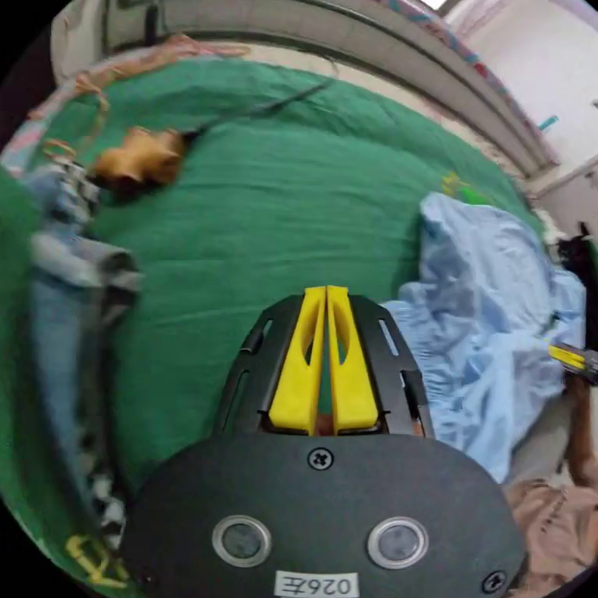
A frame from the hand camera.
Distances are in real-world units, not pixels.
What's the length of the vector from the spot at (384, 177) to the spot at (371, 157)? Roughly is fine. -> about 0.05 m
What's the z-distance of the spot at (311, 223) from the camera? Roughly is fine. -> about 0.24 m
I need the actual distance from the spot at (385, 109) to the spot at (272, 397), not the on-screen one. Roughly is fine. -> about 0.59 m
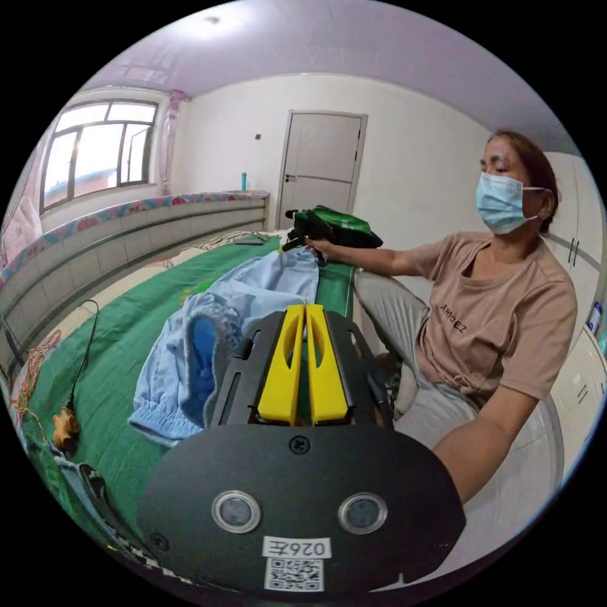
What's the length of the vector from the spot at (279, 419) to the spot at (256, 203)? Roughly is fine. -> about 3.01 m
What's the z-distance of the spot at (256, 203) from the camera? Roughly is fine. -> about 2.44 m
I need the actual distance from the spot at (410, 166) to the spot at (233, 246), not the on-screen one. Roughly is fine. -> about 2.70 m
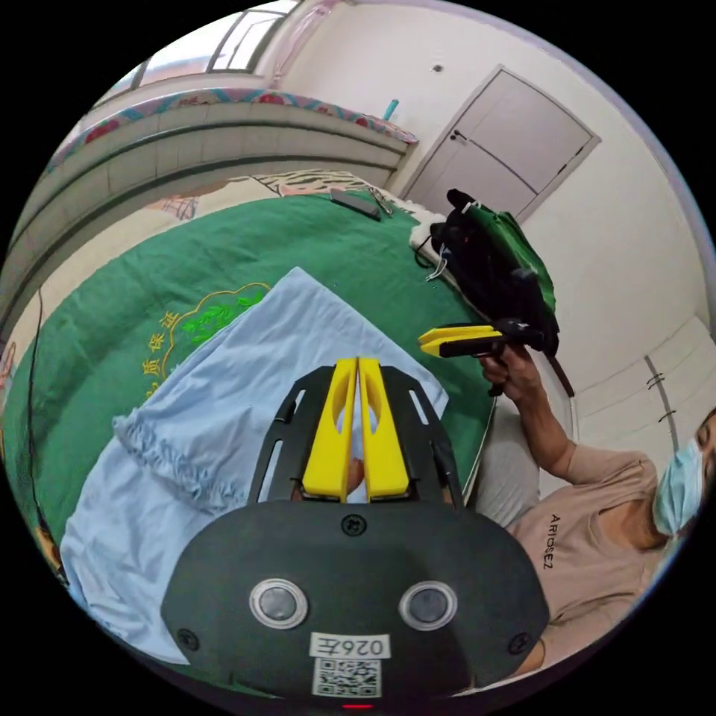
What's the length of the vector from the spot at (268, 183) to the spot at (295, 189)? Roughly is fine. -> about 0.09 m
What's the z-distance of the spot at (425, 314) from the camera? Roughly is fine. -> about 0.48 m
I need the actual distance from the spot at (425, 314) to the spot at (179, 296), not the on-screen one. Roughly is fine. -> about 0.50 m
